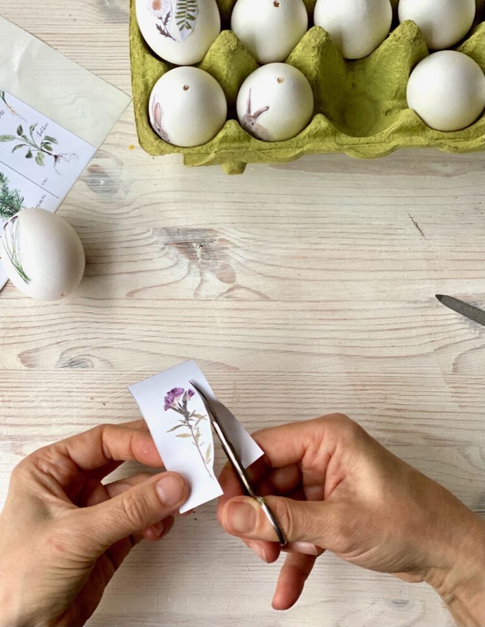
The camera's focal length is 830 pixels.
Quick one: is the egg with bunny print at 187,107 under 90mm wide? Yes
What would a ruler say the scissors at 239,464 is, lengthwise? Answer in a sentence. Tip to tip, the scissors at 239,464 measures about 95mm.
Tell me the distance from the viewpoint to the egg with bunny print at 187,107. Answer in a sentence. In this image, the depth of the egg with bunny print at 187,107 is roughly 441mm.
